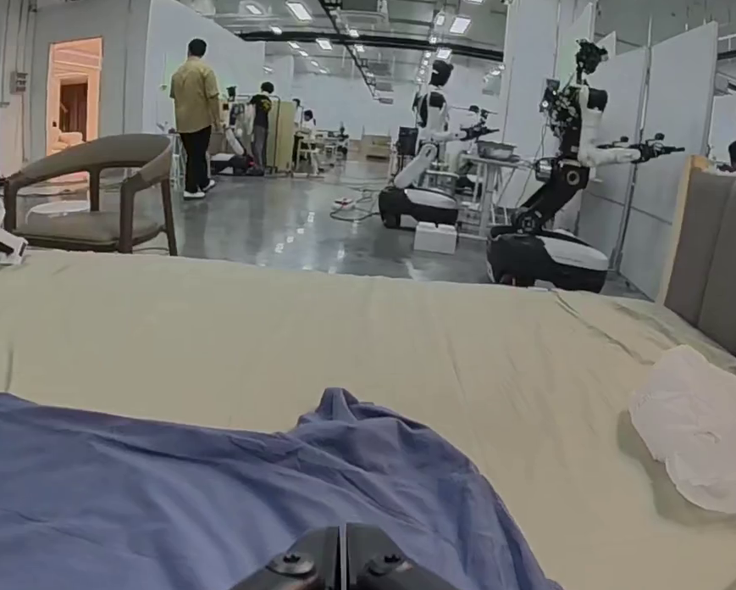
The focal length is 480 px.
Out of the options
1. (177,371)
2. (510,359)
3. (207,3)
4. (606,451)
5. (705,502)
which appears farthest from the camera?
(207,3)

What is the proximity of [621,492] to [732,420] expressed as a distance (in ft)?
0.567

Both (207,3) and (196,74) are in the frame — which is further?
(207,3)

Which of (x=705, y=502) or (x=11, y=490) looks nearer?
(x=11, y=490)

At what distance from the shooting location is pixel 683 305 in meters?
0.972

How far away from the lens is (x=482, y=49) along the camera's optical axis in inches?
274.25

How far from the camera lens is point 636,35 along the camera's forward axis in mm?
6091

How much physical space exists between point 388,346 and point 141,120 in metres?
6.975

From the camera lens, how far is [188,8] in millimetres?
6511

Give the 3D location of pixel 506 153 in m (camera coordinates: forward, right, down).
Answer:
(4.024, 1.213, -1.252)

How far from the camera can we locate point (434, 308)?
2.929 feet

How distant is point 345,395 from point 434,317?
365mm

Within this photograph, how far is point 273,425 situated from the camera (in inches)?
19.17

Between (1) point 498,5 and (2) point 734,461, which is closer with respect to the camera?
(2) point 734,461

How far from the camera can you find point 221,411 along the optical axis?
501 millimetres

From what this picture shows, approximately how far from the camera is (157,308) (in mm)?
762

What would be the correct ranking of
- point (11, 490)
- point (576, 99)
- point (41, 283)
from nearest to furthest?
point (11, 490) → point (41, 283) → point (576, 99)

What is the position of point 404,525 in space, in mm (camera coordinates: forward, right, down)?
(364, 31, 188)

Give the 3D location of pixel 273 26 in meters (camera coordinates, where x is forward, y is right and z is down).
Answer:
(7.135, -1.533, -4.467)

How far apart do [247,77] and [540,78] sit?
472.8cm

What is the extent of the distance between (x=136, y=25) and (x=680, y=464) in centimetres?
779.8

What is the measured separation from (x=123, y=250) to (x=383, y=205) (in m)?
3.019

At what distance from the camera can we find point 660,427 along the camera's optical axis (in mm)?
464
